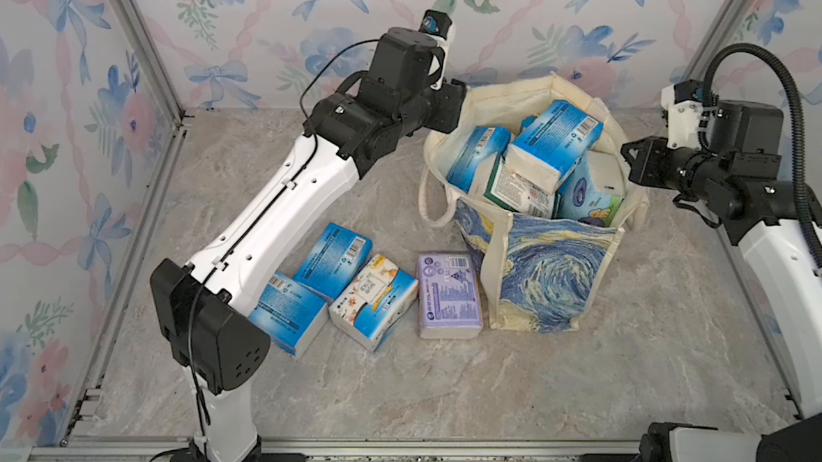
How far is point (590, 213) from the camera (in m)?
0.789
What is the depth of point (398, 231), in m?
1.038
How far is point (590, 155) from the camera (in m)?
0.837
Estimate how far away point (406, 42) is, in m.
0.545
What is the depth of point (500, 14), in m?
1.077
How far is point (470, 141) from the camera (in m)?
0.953
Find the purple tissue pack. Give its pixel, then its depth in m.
(447, 275), 0.911 m
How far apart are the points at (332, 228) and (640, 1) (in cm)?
76.3
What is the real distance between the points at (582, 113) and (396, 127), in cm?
41.0
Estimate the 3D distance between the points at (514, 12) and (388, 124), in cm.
66.0
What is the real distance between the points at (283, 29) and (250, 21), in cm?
6.8
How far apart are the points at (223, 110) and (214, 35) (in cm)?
20.6
